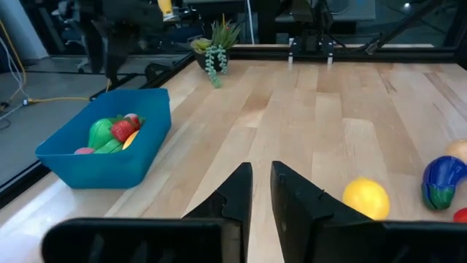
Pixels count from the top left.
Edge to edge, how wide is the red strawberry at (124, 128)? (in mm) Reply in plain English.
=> Edge to edge, the red strawberry at (124, 128) spans 31 millimetres.
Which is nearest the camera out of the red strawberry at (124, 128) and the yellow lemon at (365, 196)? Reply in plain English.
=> Of the red strawberry at (124, 128) and the yellow lemon at (365, 196), nearest the camera position is the yellow lemon.
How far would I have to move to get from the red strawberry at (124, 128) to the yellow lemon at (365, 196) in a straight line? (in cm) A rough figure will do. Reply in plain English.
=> The distance from the red strawberry at (124, 128) to the yellow lemon at (365, 196) is 33 centimetres.
